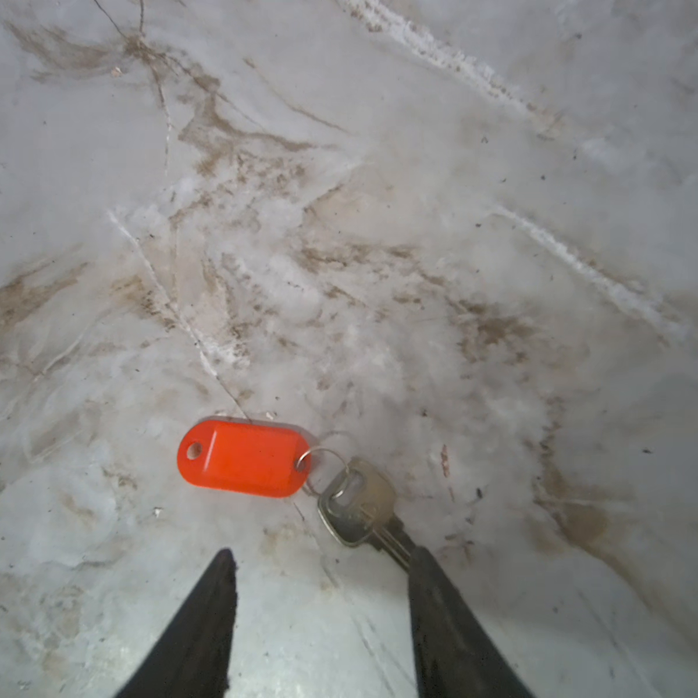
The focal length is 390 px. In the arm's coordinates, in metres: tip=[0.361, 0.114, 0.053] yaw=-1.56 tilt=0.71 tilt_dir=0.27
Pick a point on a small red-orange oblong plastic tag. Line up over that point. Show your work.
Small red-orange oblong plastic tag: at (235, 456)
Going straight down, the gripper lands at: (343, 532)
Offset right in the image ≈ -0.037 m
Offset up in the image ≈ 0.023 m
Image right, in the arm's axes = (cos(yaw), sin(yaw)) = (cos(-1.56), sin(-1.56)) = (0.011, -1.000)
Image up, in the arm's axes = (-sin(yaw), cos(yaw)) = (1.000, 0.011)
Move = offset right × image right + offset up × image up = -0.037 × (0.011, -1.000) + 0.023 × (1.000, 0.011) = (0.023, 0.037) m
Target = tip + move = (0.361, 0.114) + (0.023, 0.037) = (0.384, 0.151) m
Distance to move = √(0.023² + 0.037²) = 0.044 m
Lined up to begin with (within 0.02 m)? 0.044 ≥ 0.02, so no
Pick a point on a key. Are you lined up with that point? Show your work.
Key: at (359, 495)
Going straight down, the gripper lands at: (343, 532)
Offset right in the image ≈ 0.006 m
Offset up in the image ≈ 0.011 m
Image right, in the arm's axes = (cos(yaw), sin(yaw)) = (cos(-1.56), sin(-1.56)) = (0.011, -1.000)
Image up, in the arm's axes = (-sin(yaw), cos(yaw)) = (1.000, 0.011)
Move = offset right × image right + offset up × image up = 0.006 × (0.011, -1.000) + 0.011 × (1.000, 0.011) = (0.011, -0.006) m
Target = tip + move = (0.361, 0.114) + (0.011, -0.006) = (0.372, 0.108) m
Distance to move = √(0.011² + (-0.006)²) = 0.013 m
Lined up (within 0.02 m)? 0.013 < 0.02, so yes
